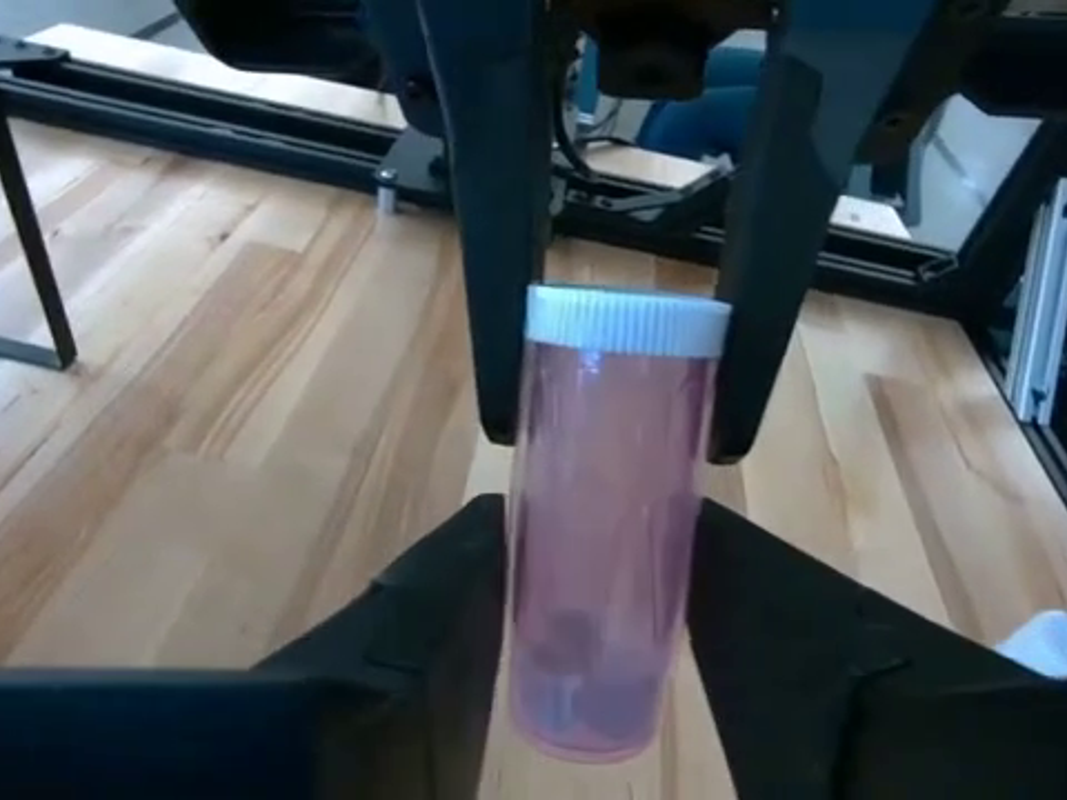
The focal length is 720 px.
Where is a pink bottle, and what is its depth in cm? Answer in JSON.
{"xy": [625, 345], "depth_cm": 8.9}
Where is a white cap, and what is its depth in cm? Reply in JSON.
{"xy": [585, 318], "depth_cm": 9.0}
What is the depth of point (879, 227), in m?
0.614
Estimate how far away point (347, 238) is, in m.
0.467
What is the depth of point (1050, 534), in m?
0.372
